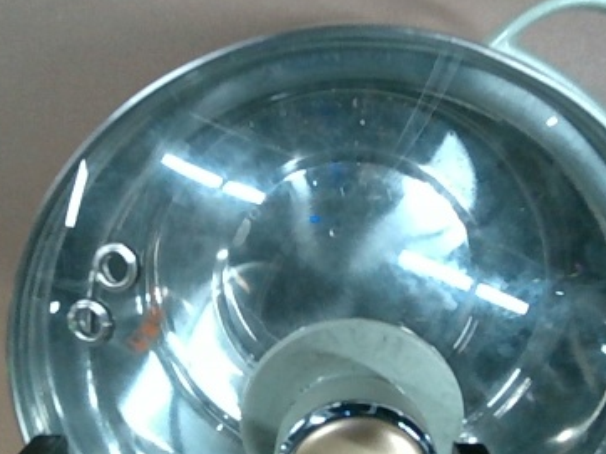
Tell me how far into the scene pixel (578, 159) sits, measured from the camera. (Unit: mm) around 219 mm
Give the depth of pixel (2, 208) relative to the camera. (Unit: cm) around 35.4 cm
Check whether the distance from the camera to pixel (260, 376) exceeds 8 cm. yes
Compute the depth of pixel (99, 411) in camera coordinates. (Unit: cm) around 24.1 cm
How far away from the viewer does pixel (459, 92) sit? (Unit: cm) around 21.6 cm
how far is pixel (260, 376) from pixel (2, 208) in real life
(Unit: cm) around 23.3 cm
